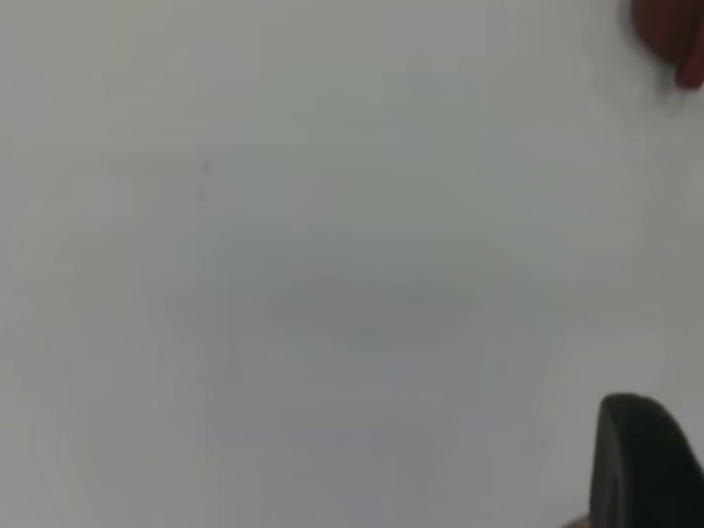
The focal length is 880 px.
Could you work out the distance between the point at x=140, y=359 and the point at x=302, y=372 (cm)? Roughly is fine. 9 cm
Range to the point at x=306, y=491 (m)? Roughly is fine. It's roughly 0.46 m from the lens.
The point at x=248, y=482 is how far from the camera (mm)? I'd estimate 465 mm.
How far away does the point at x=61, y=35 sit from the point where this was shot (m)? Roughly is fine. It's 0.60 m away.
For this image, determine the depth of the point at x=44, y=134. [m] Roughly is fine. Depth: 0.56 m.
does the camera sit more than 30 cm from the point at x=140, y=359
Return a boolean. true
